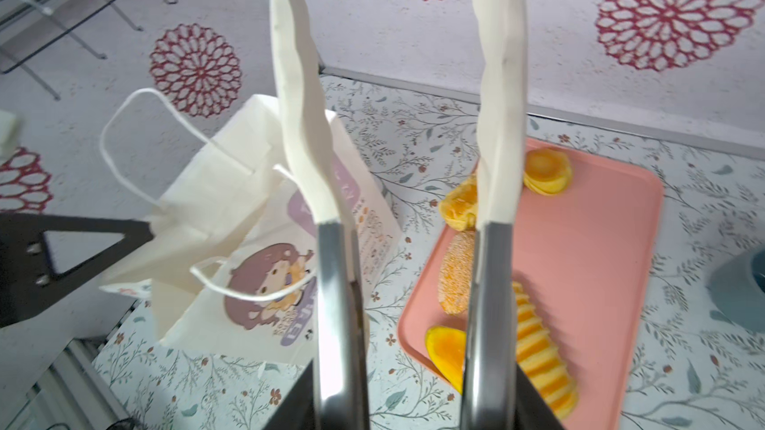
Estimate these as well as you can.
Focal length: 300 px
**Question:** how much further forward from fingertips to the pink tray located at column 591, row 246
**Answer:** 27.5 centimetres.

**Question:** Where does the pink tray located at column 591, row 246 sit, left or right, with respect to the gripper?
**Answer:** Right.

